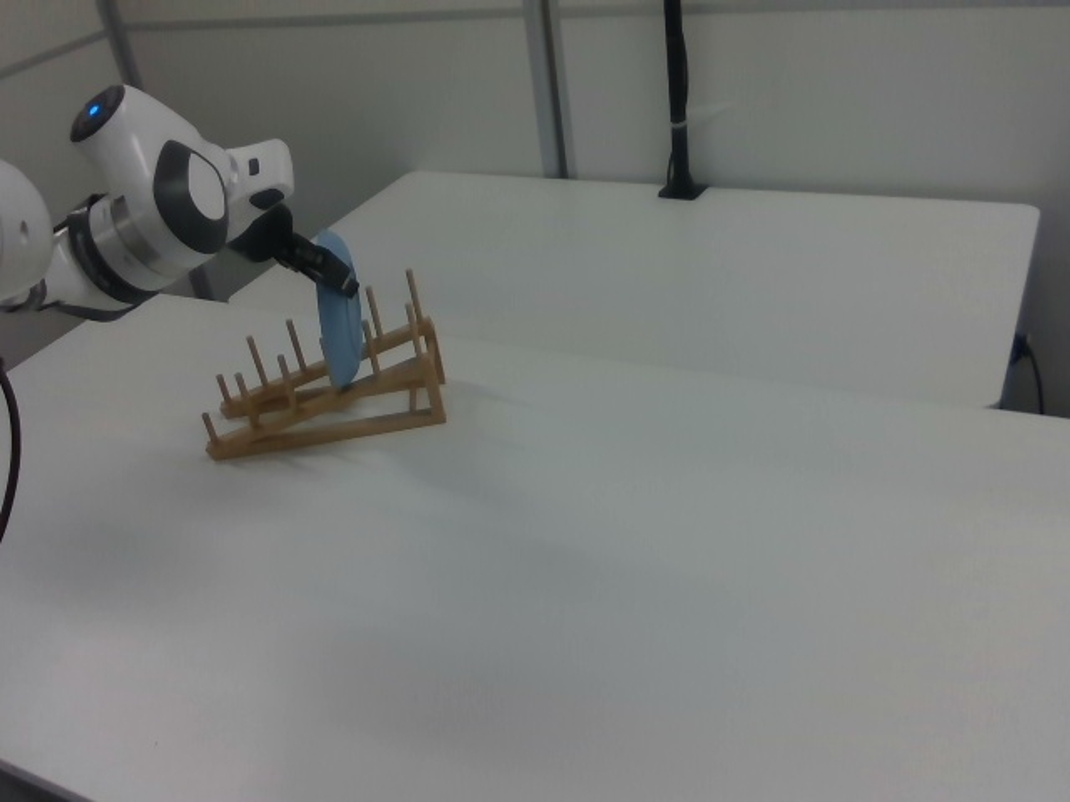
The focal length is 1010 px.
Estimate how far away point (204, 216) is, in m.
0.93
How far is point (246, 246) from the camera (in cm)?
108.1
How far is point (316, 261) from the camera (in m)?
1.11
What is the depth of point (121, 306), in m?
0.97
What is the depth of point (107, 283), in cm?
93.8
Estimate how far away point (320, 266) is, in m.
1.11
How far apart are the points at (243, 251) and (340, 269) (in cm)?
11.1
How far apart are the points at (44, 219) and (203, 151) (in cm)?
28.4
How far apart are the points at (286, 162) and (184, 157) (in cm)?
12.4
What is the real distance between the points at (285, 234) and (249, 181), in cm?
8.5
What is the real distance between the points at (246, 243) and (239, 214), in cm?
4.8
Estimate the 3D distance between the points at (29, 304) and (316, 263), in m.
0.31
